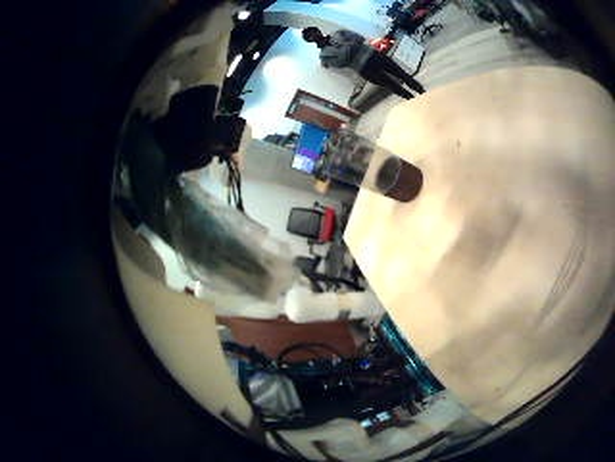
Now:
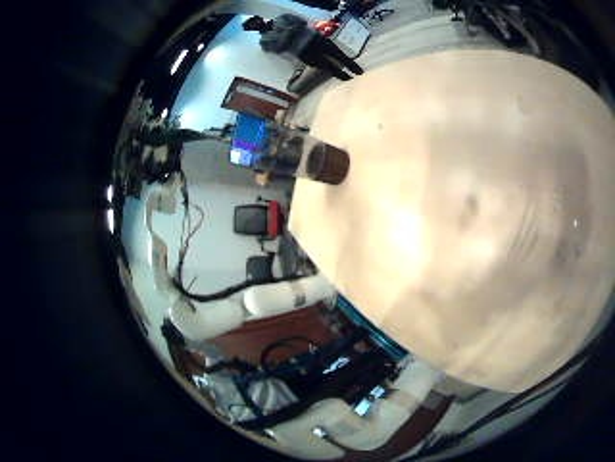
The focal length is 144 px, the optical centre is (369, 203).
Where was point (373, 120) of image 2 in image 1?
[449, 137]
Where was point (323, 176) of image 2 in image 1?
[394, 192]
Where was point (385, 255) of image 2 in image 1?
[453, 286]
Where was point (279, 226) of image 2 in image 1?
[331, 233]
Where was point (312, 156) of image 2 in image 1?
[384, 170]
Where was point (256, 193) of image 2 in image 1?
[314, 198]
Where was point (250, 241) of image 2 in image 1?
[300, 242]
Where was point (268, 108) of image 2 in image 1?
[330, 122]
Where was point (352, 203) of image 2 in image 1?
[421, 223]
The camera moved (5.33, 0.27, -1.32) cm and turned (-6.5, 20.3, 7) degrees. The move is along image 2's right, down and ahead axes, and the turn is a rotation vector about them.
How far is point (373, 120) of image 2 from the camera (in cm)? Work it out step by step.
Match in image 1: (449, 137)
Lens distortion: too large to triangulate
Depth ≈ 37.6 cm
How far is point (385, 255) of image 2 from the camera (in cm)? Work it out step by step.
Match in image 1: (453, 286)
Lens distortion: too large to triangulate
Depth ≈ 31.5 cm
